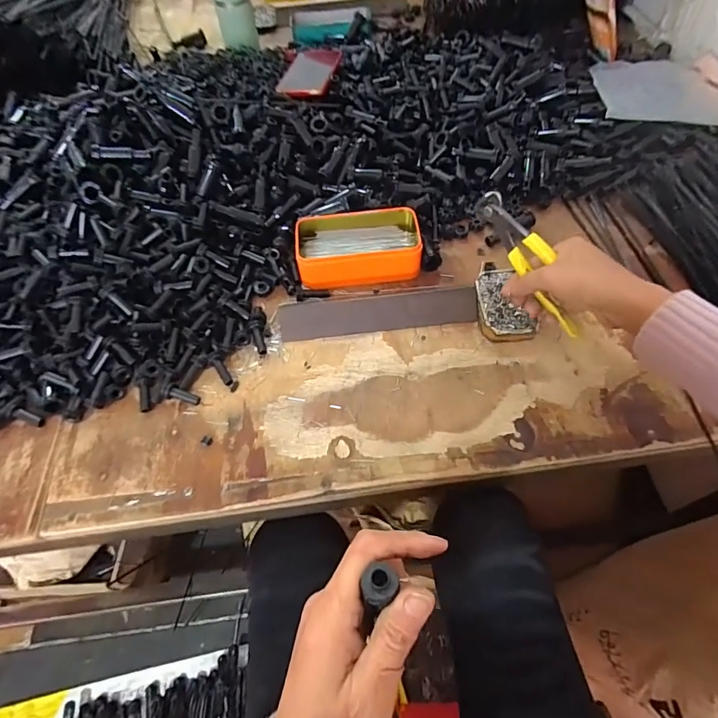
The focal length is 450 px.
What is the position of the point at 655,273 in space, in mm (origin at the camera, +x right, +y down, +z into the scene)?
(343, -100, 526)

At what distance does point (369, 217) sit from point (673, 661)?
658 millimetres

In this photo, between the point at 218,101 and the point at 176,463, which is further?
the point at 218,101

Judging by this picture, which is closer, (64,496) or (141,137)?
(64,496)

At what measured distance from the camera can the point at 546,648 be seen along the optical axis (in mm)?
404

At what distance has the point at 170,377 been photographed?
473 millimetres

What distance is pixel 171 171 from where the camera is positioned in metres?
0.570

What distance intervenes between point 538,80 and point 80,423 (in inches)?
30.18

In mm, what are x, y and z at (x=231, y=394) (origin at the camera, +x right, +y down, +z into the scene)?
(-133, 37, 472)

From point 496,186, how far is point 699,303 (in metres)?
0.332

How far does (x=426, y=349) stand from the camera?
490mm

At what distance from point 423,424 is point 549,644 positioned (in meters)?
0.222

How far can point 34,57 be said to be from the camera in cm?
72.1

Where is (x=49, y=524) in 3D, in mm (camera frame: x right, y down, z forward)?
(-277, 148, 407)

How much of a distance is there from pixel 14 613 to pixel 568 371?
3.521ft

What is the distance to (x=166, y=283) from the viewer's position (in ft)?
1.628

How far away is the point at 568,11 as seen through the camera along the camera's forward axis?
84.6cm

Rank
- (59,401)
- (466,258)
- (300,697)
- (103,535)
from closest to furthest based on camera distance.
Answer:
1. (300,697)
2. (103,535)
3. (59,401)
4. (466,258)

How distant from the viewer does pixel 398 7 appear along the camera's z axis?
2.948 ft

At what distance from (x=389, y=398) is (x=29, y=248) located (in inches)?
16.50

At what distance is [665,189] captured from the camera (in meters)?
0.554

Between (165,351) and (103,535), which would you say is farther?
(165,351)

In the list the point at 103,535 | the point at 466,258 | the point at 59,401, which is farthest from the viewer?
the point at 466,258
